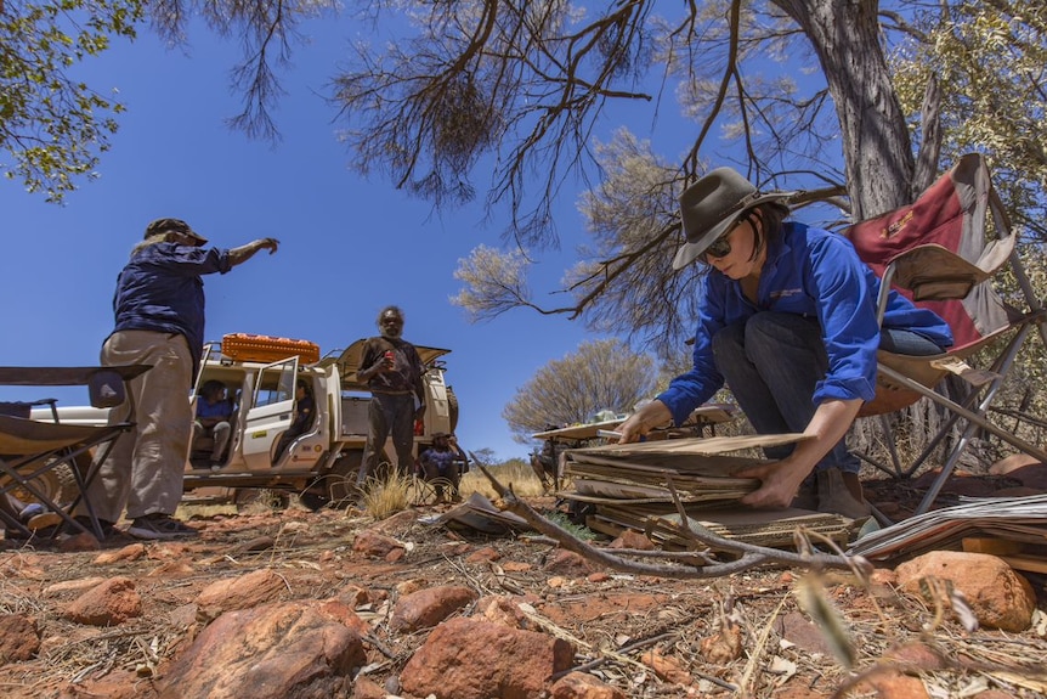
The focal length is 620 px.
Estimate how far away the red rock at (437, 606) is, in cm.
106.2
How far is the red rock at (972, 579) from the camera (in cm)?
100.9
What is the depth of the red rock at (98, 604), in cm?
121.8
